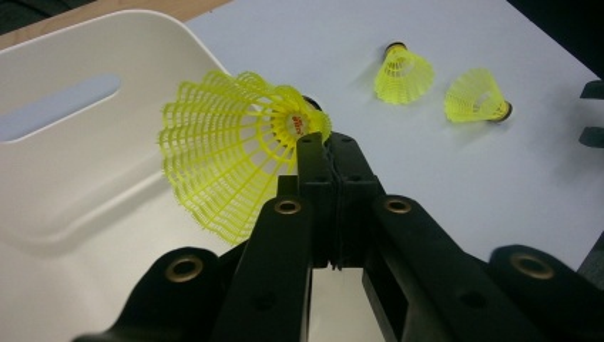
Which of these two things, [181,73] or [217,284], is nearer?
[217,284]

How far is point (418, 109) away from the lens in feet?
1.245

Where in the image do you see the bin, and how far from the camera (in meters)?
(70, 177), 0.257 meters

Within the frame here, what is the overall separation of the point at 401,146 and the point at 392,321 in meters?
0.308

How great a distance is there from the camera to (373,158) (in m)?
0.345

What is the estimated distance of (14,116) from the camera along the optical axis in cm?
29.6

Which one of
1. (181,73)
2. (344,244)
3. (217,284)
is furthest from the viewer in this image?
(181,73)

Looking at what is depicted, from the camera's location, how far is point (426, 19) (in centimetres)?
43.9

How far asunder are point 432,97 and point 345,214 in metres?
0.355

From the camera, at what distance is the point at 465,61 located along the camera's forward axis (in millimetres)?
422

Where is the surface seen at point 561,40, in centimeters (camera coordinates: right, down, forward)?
(39.8, -20.0, 47.1)

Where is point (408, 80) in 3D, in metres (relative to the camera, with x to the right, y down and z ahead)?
(0.129, -0.111, 0.376)

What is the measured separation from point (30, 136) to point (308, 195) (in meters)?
0.224

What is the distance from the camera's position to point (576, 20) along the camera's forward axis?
0.493 meters

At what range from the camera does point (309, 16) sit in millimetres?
403

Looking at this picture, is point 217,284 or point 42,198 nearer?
point 217,284

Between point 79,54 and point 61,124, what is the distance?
0.060 m

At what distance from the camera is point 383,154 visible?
349 mm
